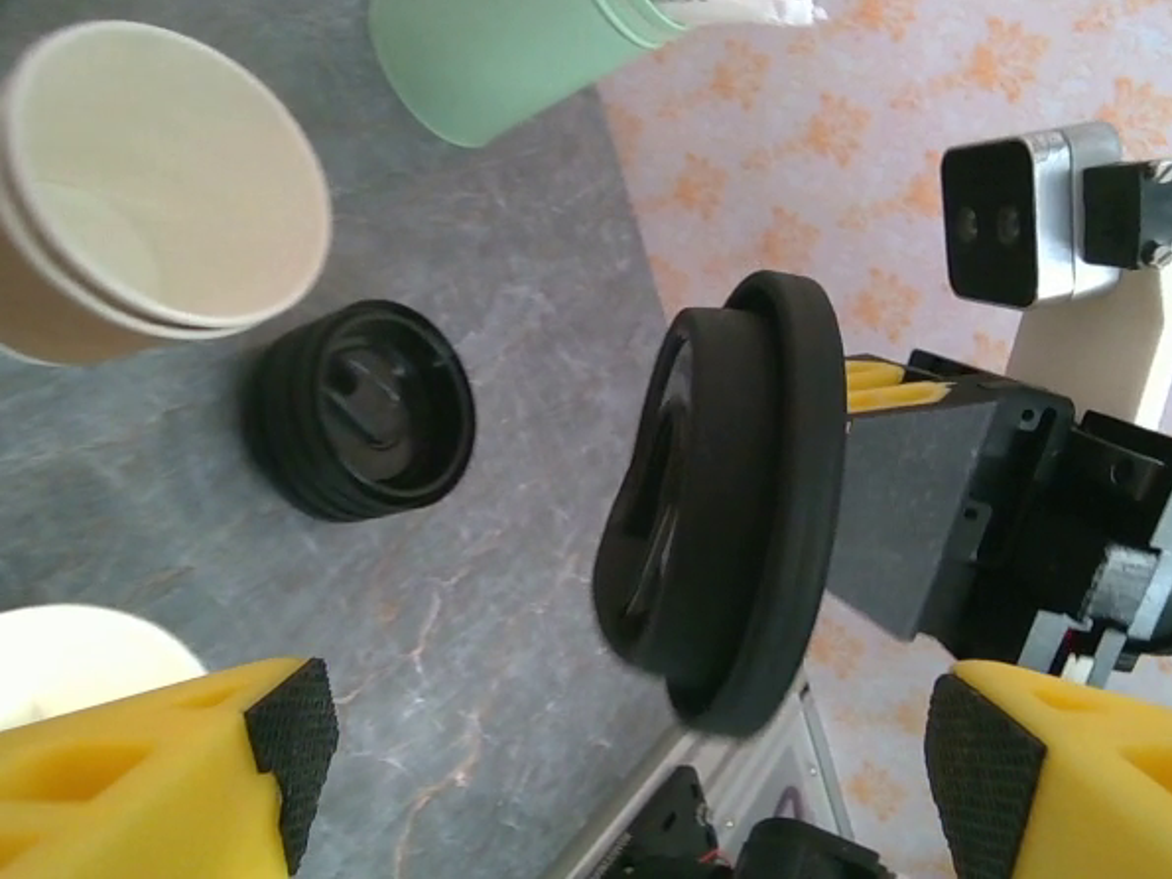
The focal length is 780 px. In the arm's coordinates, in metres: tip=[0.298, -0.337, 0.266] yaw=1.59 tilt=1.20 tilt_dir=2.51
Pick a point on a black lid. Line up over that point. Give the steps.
Black lid: pixel (739, 505)
Where the gripper would land: left of the picture
Gap right in the picture ~ 0.024 m
Gap up in the picture ~ 0.028 m
Picture right, in the arm's axes = (cos(yaw), sin(yaw)) = (cos(1.59), sin(1.59)) = (-0.019, 1.000)
Picture up, in the arm's axes = (-sin(yaw), cos(yaw)) = (-1.000, -0.019)
Move = gap right * picture right + gap up * picture up = 0.024 * (-0.019, 1.000) + 0.028 * (-1.000, -0.019) = (-0.028, 0.023) m
Target = tip + move = (0.298, -0.337) + (-0.028, 0.023) = (0.270, -0.314) m
Distance to move = sqrt((-0.028)**2 + 0.023**2) = 0.036 m
Lined up already (within 0.02 m)? 0.036 >= 0.02, so no
